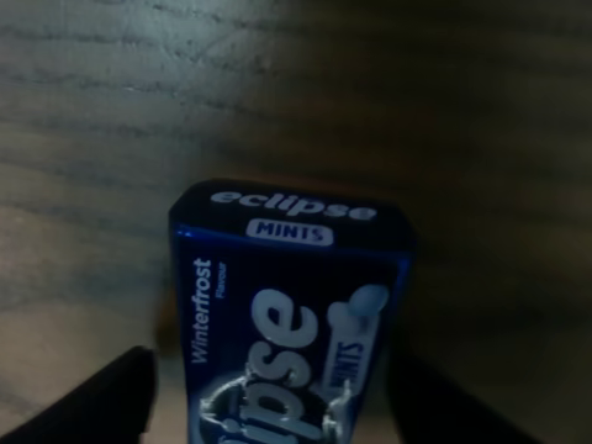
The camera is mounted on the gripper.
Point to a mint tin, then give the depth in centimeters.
(x=291, y=307), 6.9 centimetres

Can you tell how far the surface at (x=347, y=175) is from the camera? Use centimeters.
about 8.0 centimetres

